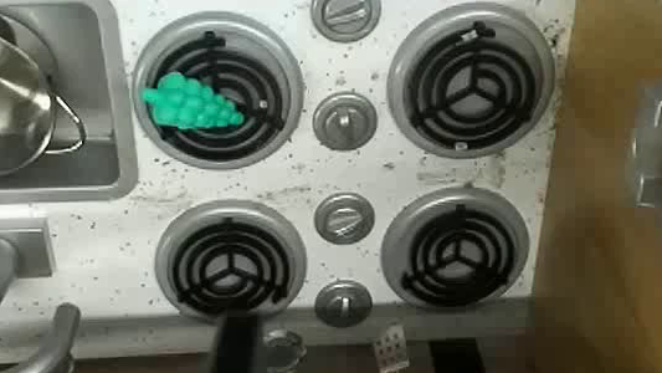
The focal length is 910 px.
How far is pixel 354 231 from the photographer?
791 mm

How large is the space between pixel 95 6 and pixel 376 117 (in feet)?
0.754

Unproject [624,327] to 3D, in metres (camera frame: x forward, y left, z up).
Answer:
(0.626, -0.205, -0.099)

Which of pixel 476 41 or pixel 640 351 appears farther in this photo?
pixel 476 41

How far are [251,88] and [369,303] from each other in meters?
0.241

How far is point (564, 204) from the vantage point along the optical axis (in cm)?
74.1

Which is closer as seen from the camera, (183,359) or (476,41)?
(476,41)

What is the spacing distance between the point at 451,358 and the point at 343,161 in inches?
8.61

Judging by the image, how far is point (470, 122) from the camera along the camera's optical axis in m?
0.738

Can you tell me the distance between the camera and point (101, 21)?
27.11 inches

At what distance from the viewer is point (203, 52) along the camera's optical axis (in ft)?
2.281

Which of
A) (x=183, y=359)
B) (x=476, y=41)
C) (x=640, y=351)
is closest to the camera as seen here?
(x=640, y=351)

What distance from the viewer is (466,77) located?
71.9 centimetres

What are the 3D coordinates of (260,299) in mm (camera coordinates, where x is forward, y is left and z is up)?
(817, 64, -102)

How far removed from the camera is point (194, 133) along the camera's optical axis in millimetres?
726

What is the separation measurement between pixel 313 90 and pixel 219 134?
83mm

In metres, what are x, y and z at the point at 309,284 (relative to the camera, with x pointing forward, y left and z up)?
(0.819, 0.019, -0.088)

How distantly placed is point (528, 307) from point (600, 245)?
18.5 centimetres

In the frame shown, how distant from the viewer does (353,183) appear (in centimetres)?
76.8

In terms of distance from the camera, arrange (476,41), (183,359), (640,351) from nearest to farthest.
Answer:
(640,351)
(476,41)
(183,359)

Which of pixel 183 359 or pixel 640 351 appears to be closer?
pixel 640 351

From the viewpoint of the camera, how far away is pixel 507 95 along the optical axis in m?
0.729

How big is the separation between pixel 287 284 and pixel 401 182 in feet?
0.457
